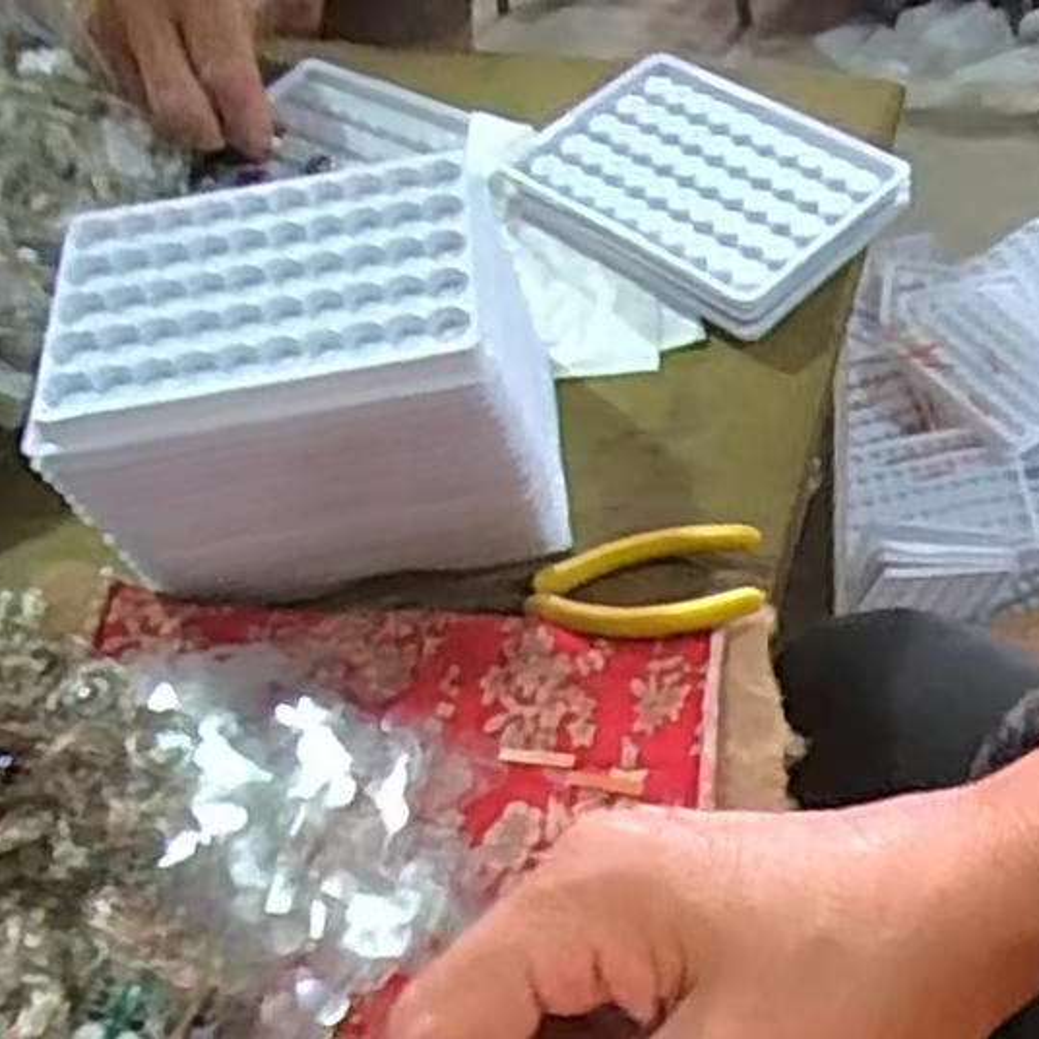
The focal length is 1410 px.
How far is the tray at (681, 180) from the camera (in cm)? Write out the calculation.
Edges: (564, 112), (850, 261)
True span: about 12.1 cm
Span in the image = sqrt((850 - 564)^2 + (261 - 112)^2) = 322 px
Distance from the camera = focal length * true span / span in the image = 1410 * 12.1 / 322 = 53.0 cm
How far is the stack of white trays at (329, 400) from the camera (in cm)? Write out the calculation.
Edges: (31, 403), (557, 403)
True span: about 15.9 cm
Span in the image = 557 - 31 = 526 px
Distance from the camera = focal length * true span / span in the image = 1410 * 15.9 / 526 = 42.6 cm
